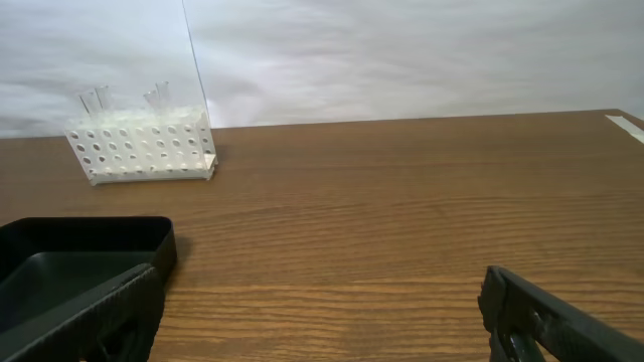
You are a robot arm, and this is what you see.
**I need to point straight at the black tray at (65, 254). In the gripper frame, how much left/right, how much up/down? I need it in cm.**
27.8 centimeters left; 16.0 centimeters down

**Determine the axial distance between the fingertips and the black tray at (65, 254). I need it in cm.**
19.6 centimeters

